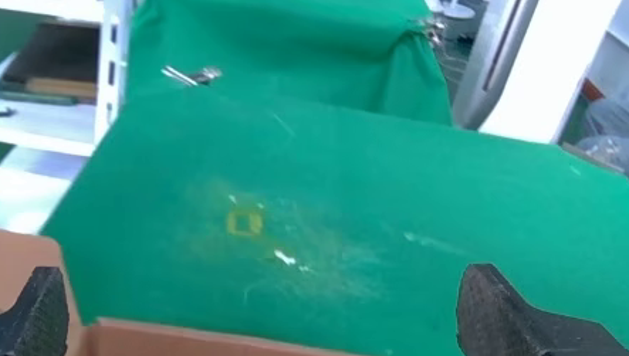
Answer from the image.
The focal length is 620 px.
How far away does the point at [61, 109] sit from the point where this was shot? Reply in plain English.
The estimated depth of the point at [61, 109] from the camera is 1.52 m.

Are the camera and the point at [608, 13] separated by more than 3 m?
no

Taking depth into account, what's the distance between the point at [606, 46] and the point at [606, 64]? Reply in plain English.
Measured in 3D, the distance from the point at [606, 46] to the point at [606, 64] is 0.11 m.

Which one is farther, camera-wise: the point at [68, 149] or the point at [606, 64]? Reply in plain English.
For the point at [68, 149] versus the point at [606, 64], the deeper object is the point at [606, 64].

